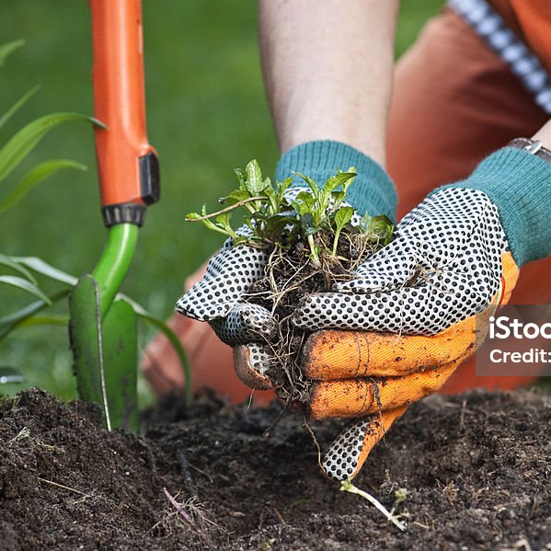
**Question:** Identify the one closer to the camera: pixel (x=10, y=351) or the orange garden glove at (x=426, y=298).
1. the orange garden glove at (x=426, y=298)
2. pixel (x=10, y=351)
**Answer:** 1

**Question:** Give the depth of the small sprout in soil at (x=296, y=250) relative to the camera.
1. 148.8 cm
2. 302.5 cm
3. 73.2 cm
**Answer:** 3

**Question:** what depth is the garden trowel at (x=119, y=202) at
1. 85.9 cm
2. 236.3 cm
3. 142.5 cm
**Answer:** 1

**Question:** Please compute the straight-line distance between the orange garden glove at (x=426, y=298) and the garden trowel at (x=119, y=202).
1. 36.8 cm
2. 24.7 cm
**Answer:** 2

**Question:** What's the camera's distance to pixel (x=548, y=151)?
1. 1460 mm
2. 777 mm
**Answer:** 2

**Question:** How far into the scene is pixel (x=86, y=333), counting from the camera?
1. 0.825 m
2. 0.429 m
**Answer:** 1

